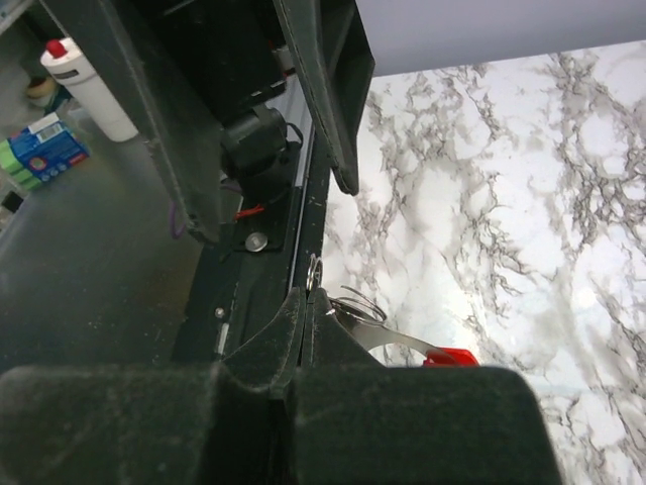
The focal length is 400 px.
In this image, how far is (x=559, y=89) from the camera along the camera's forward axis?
0.563 meters

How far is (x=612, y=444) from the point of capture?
1.043 ft

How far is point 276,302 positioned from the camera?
1.514 feet

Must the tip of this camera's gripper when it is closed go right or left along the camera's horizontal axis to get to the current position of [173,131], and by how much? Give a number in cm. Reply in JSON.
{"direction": "left", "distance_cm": 4.4}

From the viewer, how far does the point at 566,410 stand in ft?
1.109

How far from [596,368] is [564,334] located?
0.120ft

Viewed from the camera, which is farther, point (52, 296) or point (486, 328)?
point (52, 296)

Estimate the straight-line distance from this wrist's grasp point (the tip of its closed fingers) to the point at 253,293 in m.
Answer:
0.336

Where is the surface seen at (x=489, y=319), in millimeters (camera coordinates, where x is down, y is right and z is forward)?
(75, 164, 397)

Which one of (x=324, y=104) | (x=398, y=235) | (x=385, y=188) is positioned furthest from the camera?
(x=385, y=188)

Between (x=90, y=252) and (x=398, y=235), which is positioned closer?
(x=398, y=235)

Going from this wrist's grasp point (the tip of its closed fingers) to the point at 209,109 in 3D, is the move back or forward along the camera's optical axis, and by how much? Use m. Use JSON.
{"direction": "forward", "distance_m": 0.026}

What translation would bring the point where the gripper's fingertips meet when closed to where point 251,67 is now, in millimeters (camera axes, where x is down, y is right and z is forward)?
(-96, -26, 20)

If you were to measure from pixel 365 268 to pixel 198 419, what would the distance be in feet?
1.423

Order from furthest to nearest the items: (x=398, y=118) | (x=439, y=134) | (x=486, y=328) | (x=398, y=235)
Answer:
(x=398, y=118) → (x=439, y=134) → (x=398, y=235) → (x=486, y=328)

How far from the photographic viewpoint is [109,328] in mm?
487

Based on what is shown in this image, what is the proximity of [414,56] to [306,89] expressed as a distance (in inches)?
24.89

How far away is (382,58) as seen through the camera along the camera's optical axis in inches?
26.63

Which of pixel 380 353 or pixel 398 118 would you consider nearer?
pixel 380 353

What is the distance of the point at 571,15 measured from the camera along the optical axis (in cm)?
59.9

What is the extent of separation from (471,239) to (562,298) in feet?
0.359

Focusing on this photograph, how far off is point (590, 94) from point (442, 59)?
0.773ft

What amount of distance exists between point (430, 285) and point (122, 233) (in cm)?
44.4

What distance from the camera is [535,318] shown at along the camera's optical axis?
1.273 feet

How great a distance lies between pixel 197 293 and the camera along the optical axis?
1.607ft

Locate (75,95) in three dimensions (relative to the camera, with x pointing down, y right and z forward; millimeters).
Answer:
(-244, -411, 642)

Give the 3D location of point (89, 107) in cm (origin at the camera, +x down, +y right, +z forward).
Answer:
(-23.1, -40.0, 66.3)
